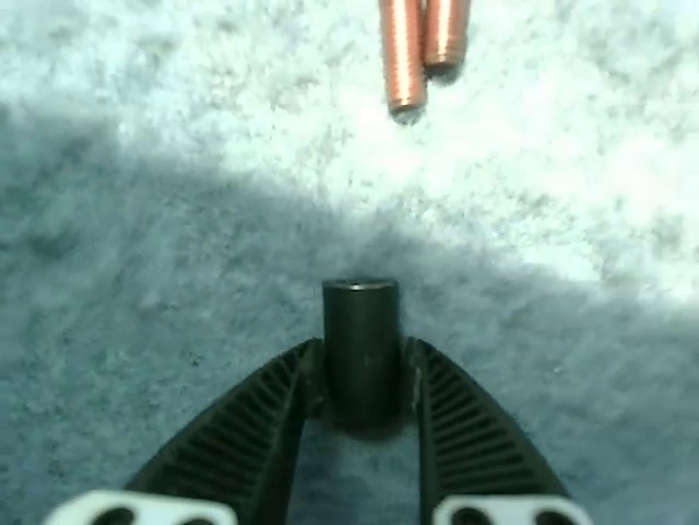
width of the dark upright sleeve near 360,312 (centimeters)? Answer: 1.7 centimeters wide.
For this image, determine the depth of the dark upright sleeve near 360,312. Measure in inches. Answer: Roughly 4.2 inches.
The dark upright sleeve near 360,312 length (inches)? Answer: 1.4 inches, roughly.
